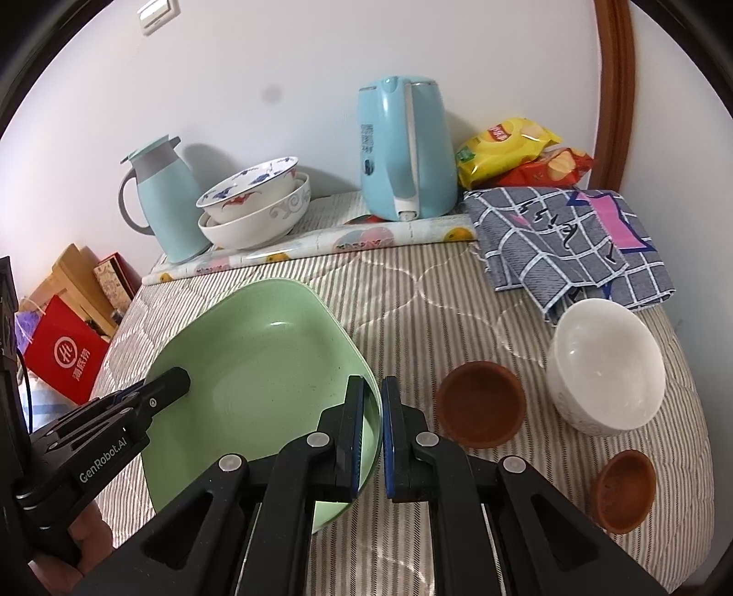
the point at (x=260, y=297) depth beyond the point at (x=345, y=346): 3 cm
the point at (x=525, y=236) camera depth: 25 cm
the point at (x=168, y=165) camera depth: 34 cm
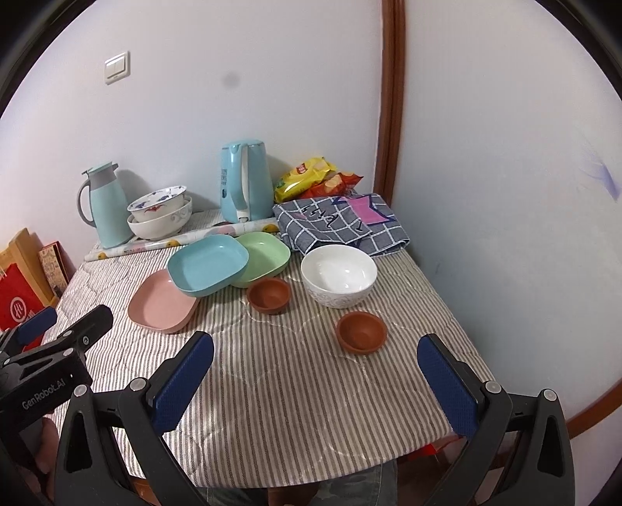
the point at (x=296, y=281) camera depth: 43 cm
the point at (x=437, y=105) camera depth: 43 cm
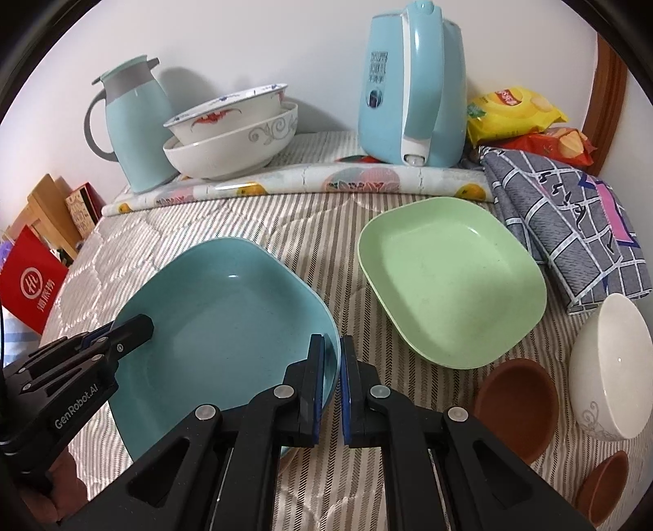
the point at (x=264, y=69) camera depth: 29 cm
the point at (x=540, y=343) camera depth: 15 cm
